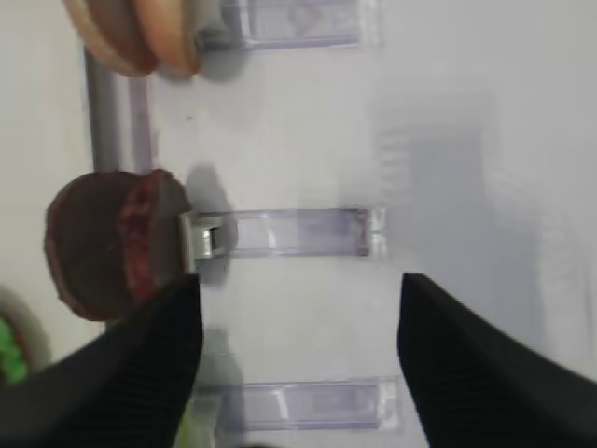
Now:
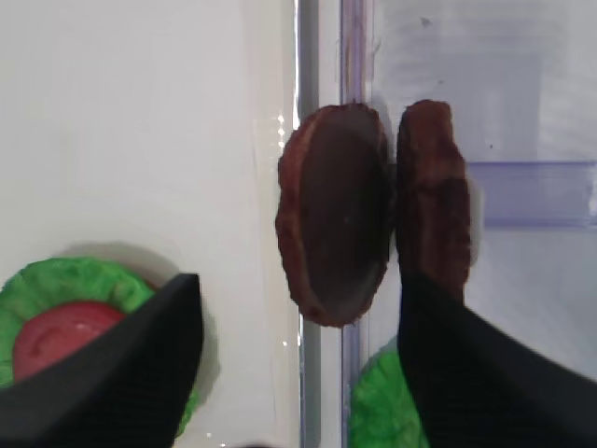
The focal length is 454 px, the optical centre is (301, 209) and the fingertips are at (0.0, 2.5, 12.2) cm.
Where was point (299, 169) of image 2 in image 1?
[55, 212]
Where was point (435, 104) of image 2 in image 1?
[157, 171]
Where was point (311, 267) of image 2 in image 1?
[67, 276]
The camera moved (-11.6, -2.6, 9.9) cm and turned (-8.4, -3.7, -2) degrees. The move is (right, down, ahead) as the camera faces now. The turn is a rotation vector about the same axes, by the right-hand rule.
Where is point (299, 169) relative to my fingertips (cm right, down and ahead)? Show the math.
Same point in image 1: (55, 212)
Lens distortion: small
Corrected for the turn = (55, 212) rotated by (8.4, 3.7, 2) degrees = (90, 138)
Parallax in x = 90 - 299 = -209 px
Pixels from centre = 90 - 301 = -211 px
Depth = (focal length * move right - pixels from centre * move ahead) / parallax = (454 * (-11.6) - (-211) * 9.9) / (-209) = (-5266.4 - (-2088.9)) / (-209) = -3177.5 / (-209) = 15.2 cm
Right of the camera = (x - centre x) * depth / focal length = (299 - 301) * 15.2 / 454 = -0.1 cm
Down from the camera = (y - centre y) * depth / focal length = (169 - 209) * 15.2 / 454 = -1.3 cm
From the fingertips = (right, down, depth) - fingertips = (-0.1, -1.3, 15.2) - (0.0, 2.5, 12.2) = (-0.1, -3.8, 3.0) cm
Between the fingers? no
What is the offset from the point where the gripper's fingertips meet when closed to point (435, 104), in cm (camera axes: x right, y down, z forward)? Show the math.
Same point in image 1: (157, 171)
Lens distortion: small
Corrected for the turn = (157, 171) rotated by (8.4, 3.7, 2) degrees = (188, 99)
Parallax in x = 188 - 435 = -247 px
Pixels from centre = 188 - 301 = -113 px
Depth = (focal length * move right - pixels from centre * move ahead) / parallax = (454 * (-11.6) - (-113) * 9.9) / (-247) = (-5266.4 - (-1118.7)) / (-247) = -4147.7 / (-247) = 16.8 cm
Right of the camera = (x - centre x) * depth / focal length = (435 - 301) * 16.8 / 454 = 5.0 cm
Down from the camera = (y - centre y) * depth / focal length = (104 - 209) * 16.8 / 454 = -3.9 cm
From the fingertips = (right, down, depth) - fingertips = (5.0, -3.9, 16.8) - (0.0, 2.5, 12.2) = (5.0, -6.4, 4.6) cm
Between the fingers? no
